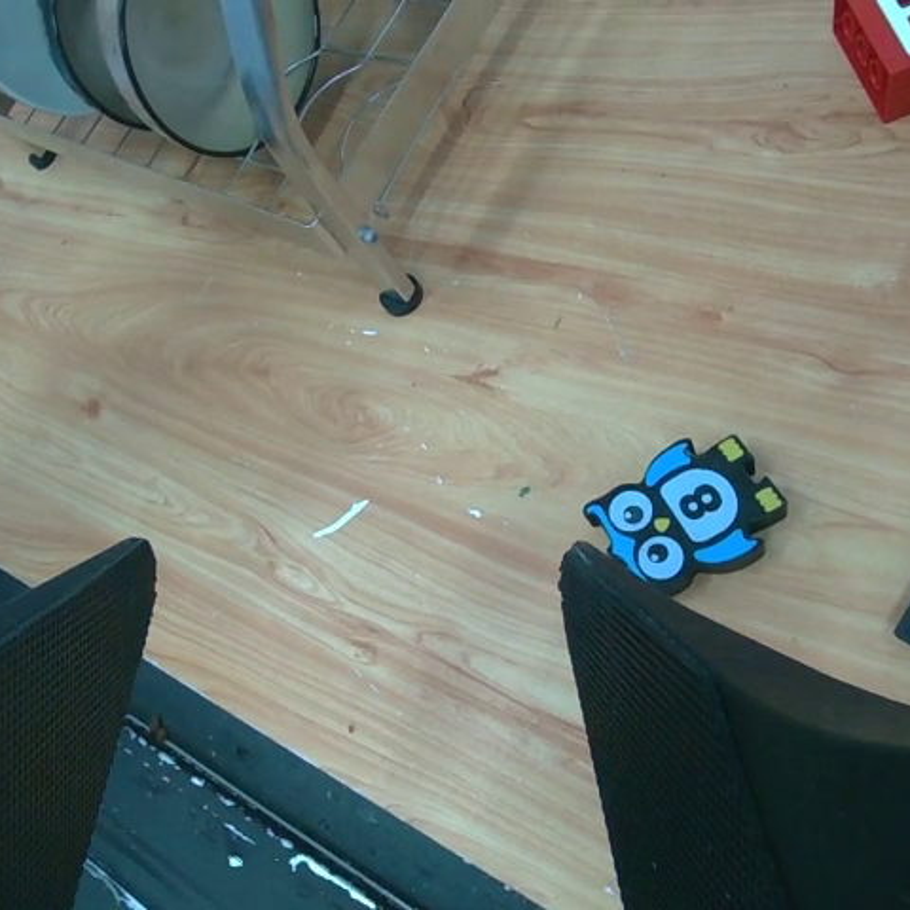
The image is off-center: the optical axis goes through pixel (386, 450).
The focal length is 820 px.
how far is the blue owl toy from the camera along each axis (x forward, y right, z down)? give three numbers in cm.
32.7, 11.8, 2.8

Where is the black strip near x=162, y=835 located with respect to the camera? Answer as x, y, z in cm, with axes x forward, y right, z down.
39.6, -11.0, 18.8

